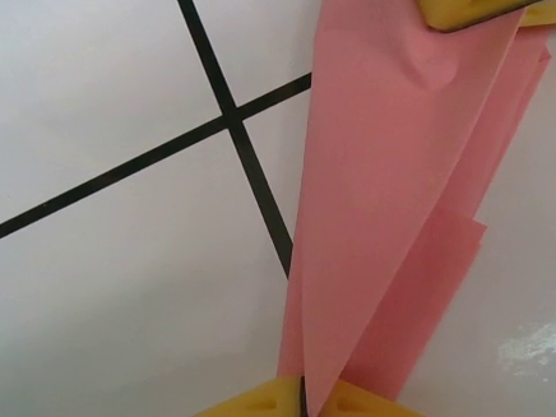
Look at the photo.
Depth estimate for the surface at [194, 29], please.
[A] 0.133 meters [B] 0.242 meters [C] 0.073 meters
A
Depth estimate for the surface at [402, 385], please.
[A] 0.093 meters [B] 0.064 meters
A
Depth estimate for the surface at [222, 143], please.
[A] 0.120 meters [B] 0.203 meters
A
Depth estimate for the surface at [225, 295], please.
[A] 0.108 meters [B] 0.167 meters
A
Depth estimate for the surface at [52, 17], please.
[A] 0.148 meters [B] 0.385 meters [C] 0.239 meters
A
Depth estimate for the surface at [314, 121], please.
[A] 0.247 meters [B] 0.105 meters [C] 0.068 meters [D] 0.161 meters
B
